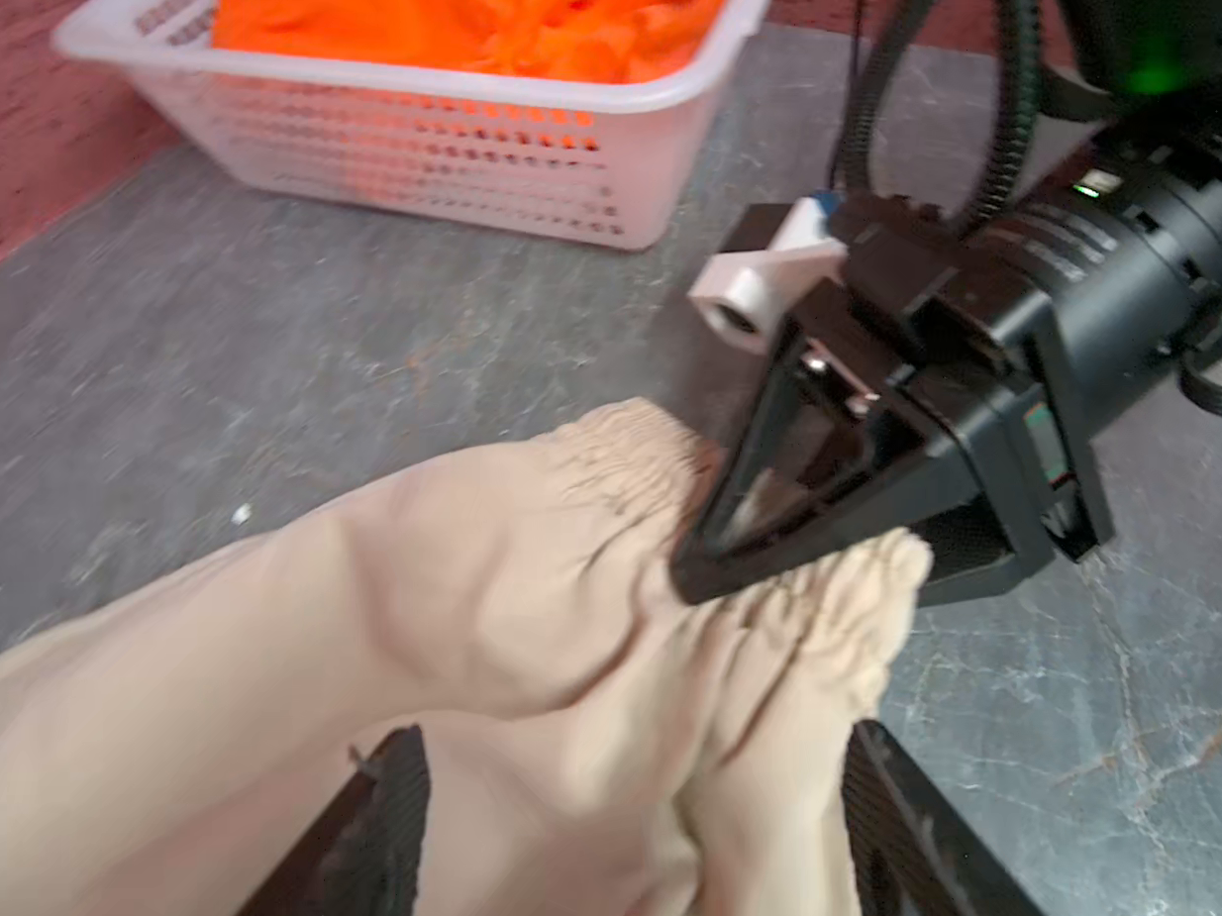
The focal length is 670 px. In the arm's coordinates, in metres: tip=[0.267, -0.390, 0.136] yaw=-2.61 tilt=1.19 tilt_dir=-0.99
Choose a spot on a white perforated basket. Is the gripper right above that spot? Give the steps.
White perforated basket: at (411, 150)
Going straight down, the gripper lands at: (667, 868)
Gap right in the picture ~ -0.112 m
Gap up in the picture ~ 0.270 m
Picture right, in the arm's axes = (cos(yaw), sin(yaw)) = (cos(-2.61), sin(-2.61)) = (-0.862, -0.507)
Picture up, in the arm's axes = (-sin(yaw), cos(yaw)) = (0.507, -0.862)
Move = gap right * picture right + gap up * picture up = -0.112 * (-0.862, -0.507) + 0.270 * (0.507, -0.862) = (0.233, -0.176) m
Goal = tip + move = (0.267, -0.390) + (0.233, -0.176) = (0.500, -0.566) m
Distance to move = sqrt(0.233**2 + (-0.176)**2) = 0.292 m
Lined up (within 0.02 m)? 0.292 >= 0.02, so no
